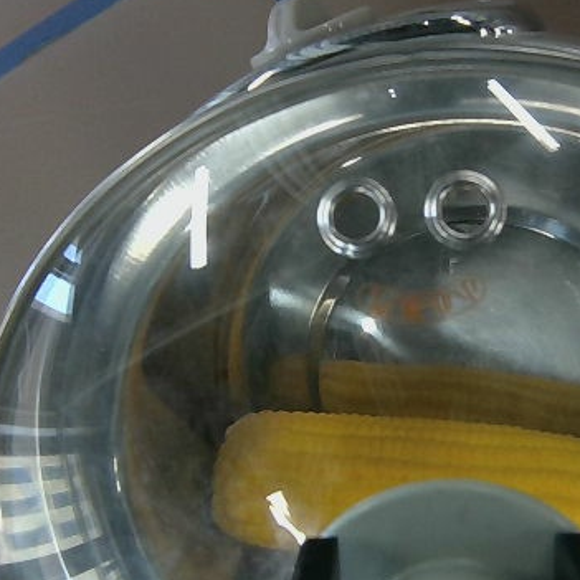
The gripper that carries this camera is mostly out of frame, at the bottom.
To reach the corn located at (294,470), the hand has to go left.
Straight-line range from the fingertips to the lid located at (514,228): 131 millimeters.
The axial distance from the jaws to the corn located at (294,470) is 103 millimeters.
